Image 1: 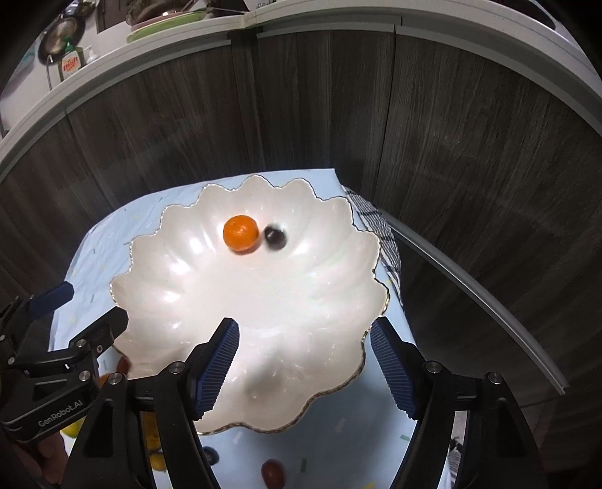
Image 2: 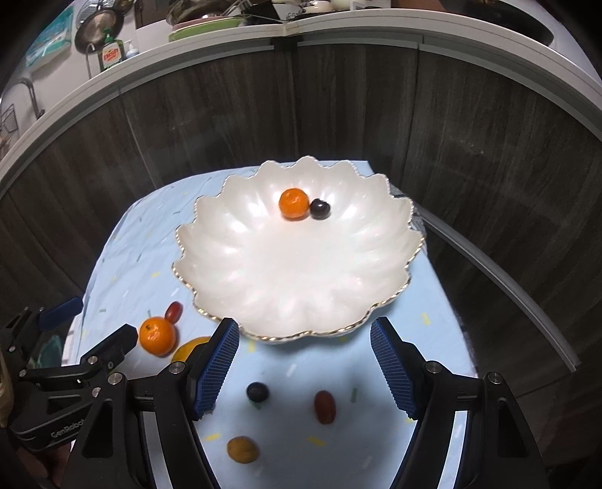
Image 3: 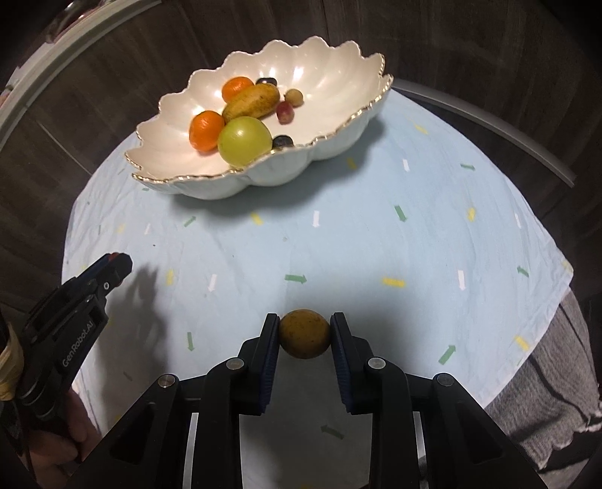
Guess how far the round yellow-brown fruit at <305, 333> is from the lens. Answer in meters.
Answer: 0.101 m
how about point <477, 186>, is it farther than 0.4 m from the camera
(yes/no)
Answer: No
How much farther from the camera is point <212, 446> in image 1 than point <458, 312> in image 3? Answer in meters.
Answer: 0.025 m
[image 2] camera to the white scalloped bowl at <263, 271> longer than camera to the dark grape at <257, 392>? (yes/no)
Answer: Yes
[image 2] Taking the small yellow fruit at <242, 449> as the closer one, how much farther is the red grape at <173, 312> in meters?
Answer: 0.103 m
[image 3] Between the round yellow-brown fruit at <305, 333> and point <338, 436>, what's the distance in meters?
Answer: 0.084 m
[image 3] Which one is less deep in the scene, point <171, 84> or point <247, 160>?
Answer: Point <247, 160>
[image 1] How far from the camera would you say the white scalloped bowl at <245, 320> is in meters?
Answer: 0.232 m
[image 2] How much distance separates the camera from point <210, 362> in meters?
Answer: 0.077 m
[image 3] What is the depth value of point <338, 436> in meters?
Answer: 0.115 m
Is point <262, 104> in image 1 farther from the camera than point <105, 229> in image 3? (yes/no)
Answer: Yes
